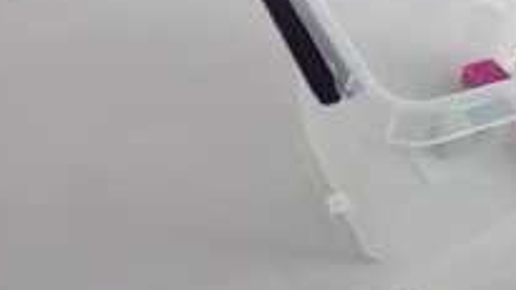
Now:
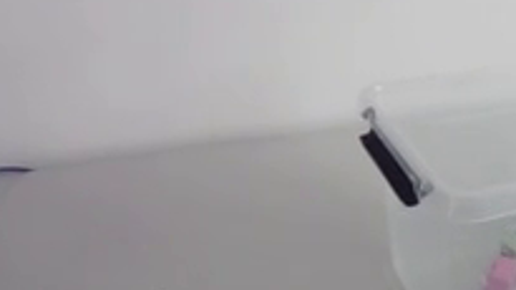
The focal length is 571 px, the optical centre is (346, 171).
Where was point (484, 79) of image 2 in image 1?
out of view
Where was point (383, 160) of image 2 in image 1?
[292, 31]
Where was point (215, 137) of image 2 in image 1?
out of view
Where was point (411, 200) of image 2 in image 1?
[331, 98]
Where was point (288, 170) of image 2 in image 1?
[177, 1]
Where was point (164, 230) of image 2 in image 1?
[33, 93]
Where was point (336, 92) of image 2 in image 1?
out of view
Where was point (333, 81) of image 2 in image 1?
out of view
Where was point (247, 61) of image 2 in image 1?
out of view
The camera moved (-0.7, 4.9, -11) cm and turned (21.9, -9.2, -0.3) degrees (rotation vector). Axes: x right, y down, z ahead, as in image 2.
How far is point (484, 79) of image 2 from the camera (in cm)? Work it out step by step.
In image 1: out of view, so can't triangulate
Estimated depth: about 50.2 cm
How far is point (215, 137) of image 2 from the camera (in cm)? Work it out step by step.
In image 1: out of view, so can't triangulate
Estimated depth: about 79.1 cm
